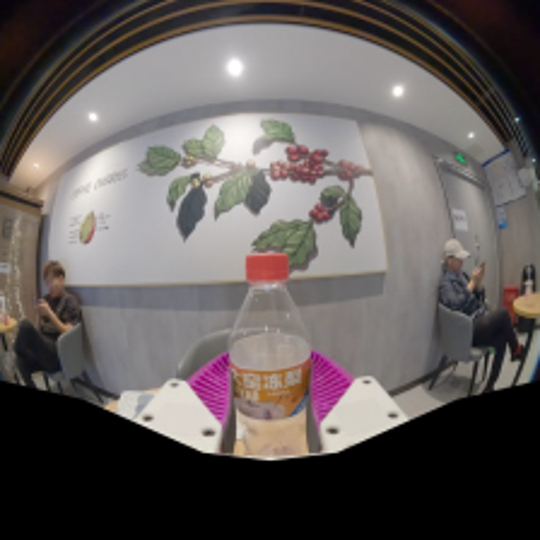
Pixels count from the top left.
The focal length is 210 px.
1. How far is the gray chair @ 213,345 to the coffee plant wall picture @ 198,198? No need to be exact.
around 89 cm
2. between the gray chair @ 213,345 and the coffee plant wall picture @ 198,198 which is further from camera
the coffee plant wall picture
